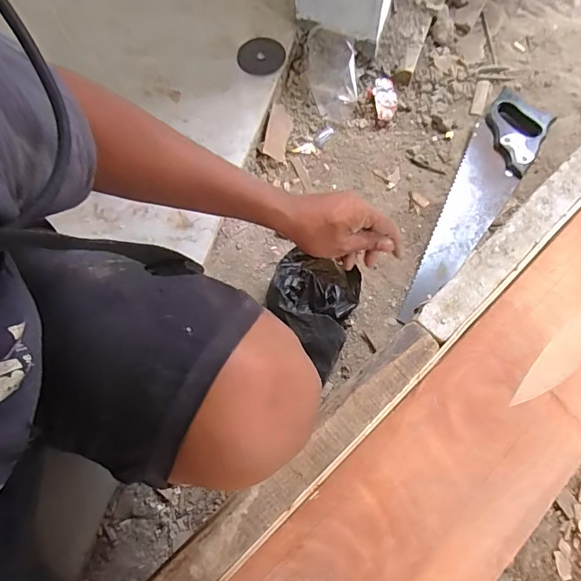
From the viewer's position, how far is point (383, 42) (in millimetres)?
896

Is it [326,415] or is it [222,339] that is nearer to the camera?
[222,339]

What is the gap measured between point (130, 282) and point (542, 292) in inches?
20.18

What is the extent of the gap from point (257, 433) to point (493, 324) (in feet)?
1.33

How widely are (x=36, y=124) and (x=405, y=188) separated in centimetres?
65.2

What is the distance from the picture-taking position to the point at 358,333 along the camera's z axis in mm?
661

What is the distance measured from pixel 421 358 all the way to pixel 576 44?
2.984ft

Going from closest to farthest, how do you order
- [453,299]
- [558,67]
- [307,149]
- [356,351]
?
[453,299], [356,351], [307,149], [558,67]

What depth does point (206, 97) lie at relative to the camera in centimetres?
81.4

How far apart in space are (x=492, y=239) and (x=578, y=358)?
8.32 inches

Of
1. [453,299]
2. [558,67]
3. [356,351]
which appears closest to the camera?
[453,299]

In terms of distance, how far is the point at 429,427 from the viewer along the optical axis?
48.0 centimetres

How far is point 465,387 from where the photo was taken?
501 mm

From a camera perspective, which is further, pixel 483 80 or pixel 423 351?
pixel 483 80

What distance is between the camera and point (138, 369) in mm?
254

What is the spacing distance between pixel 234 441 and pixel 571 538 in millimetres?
590

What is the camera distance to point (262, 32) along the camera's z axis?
0.87 metres

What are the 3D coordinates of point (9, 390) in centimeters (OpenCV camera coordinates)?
(-14.8, 5.6, 23.1)

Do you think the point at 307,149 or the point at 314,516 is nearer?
the point at 314,516

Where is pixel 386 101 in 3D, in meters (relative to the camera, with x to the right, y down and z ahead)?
(0.193, -0.358, 0.864)

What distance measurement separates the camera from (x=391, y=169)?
0.80 metres

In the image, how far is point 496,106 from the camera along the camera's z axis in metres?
0.84

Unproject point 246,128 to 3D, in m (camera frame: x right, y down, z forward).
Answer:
(-0.072, -0.276, 0.800)
